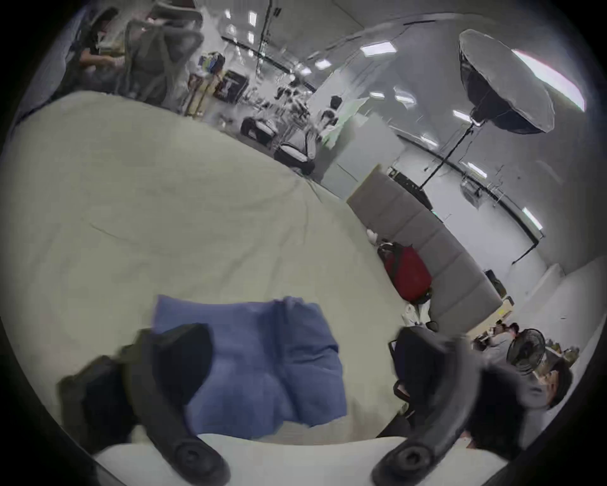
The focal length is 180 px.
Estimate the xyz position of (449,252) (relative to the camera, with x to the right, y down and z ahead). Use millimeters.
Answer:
(679, 43, 661)

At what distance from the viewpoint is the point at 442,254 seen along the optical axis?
68.5 cm

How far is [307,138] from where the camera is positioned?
267.9cm

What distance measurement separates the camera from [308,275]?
39.4 centimetres

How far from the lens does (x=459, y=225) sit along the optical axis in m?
3.961

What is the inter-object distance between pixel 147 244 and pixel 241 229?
18.9 centimetres

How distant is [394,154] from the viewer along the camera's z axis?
2.931m

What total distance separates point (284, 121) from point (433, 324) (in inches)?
159.38

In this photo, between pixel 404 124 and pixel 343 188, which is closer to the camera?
pixel 343 188

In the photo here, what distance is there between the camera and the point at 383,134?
8.730 ft

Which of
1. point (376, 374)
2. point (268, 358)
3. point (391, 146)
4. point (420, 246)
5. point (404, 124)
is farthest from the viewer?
point (404, 124)

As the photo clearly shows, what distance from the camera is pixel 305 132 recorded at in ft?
9.087

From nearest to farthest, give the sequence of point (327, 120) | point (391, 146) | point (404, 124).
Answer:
point (327, 120)
point (391, 146)
point (404, 124)

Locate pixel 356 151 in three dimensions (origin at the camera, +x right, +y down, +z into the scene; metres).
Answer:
(0.945, -1.655, 2.866)

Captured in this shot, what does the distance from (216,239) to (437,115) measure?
8.055 meters

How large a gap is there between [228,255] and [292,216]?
295 millimetres

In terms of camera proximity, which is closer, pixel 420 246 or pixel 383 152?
pixel 420 246

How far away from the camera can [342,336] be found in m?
0.318

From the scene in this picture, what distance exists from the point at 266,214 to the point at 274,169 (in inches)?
16.92

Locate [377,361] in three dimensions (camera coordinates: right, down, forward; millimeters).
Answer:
(159, 257, 317)

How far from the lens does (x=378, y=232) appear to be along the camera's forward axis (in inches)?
39.36

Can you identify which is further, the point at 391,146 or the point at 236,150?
the point at 391,146

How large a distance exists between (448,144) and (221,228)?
25.729ft
